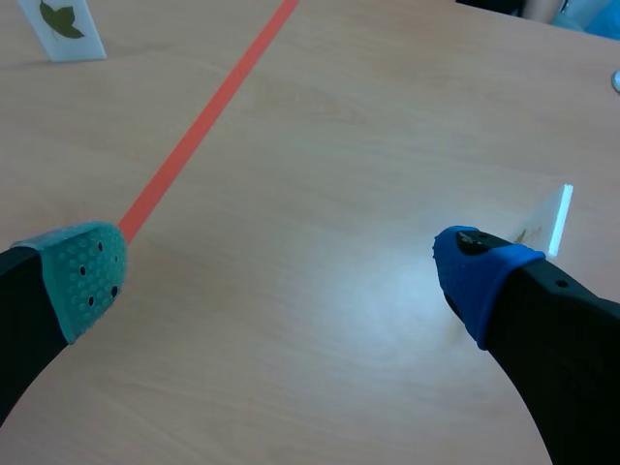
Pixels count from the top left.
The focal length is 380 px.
The z-distance from the camera to the spot at pixel x=389, y=341 is 0.306 meters.
Measured point to point, the spot at pixel x=308, y=167 and the spot at pixel x=25, y=32 are 0.397 meters apart.
The z-distance from the camera to the spot at pixel x=41, y=282 is 0.079 meters.
In this image, the depth of the spot at pixel x=308, y=167 is roughly 0.384 meters.
In camera coordinates, the spot at pixel x=24, y=193 has a depth of 0.353 meters.
As far as I can tell, the spot at pixel x=225, y=206 is 0.357 meters from the camera.
Of the pair the spot at pixel x=25, y=32 and the spot at pixel x=67, y=186, the one farther out is the spot at pixel x=25, y=32.
